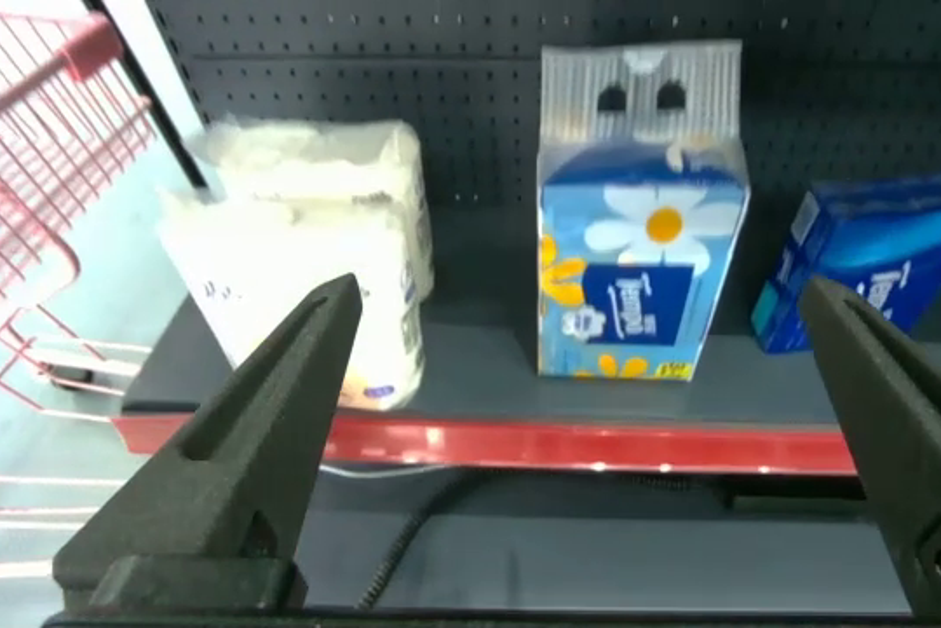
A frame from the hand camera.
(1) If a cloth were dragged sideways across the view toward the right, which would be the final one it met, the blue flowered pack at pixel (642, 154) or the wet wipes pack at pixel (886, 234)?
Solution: The wet wipes pack
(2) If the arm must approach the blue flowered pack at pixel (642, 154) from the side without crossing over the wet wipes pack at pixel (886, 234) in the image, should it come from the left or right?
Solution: Left
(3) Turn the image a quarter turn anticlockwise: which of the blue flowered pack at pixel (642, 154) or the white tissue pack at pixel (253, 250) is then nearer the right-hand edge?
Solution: The white tissue pack
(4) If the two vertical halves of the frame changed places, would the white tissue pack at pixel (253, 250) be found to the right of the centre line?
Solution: Yes
